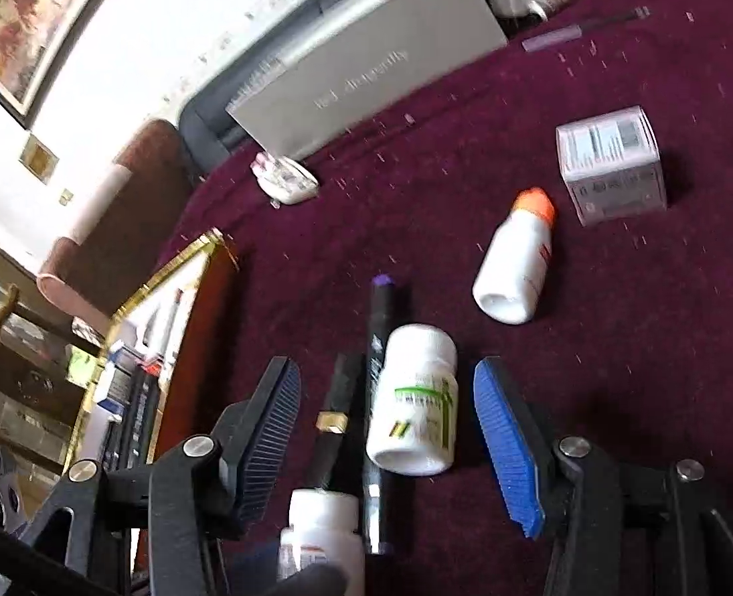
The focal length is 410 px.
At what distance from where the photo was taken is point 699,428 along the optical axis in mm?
103

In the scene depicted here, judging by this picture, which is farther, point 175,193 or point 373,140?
point 175,193

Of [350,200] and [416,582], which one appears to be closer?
[416,582]

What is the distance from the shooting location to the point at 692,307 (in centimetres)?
12.5

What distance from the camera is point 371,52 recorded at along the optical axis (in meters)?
0.336

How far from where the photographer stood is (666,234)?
146 millimetres

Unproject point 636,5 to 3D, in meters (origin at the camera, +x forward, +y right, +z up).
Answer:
(0.229, 0.229, 0.244)

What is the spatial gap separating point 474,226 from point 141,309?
0.419 metres

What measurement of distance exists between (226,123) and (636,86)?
1.518 m

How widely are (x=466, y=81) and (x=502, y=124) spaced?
0.301ft

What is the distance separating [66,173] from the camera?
6.170ft

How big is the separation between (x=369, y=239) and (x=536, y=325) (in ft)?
0.473

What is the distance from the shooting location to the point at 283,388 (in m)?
0.105

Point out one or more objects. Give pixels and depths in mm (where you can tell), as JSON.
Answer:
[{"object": "small orange-capped white bottle", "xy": [516, 260], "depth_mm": 168}, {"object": "silver case", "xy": [372, 59], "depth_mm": 342}, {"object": "small clear-lilac carton", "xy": [610, 166]}]

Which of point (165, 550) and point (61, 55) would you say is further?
point (61, 55)

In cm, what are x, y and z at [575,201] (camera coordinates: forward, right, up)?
(16.7, 9.5, 4.3)

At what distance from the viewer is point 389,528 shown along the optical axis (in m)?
0.155

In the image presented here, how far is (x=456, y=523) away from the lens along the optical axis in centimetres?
14.4
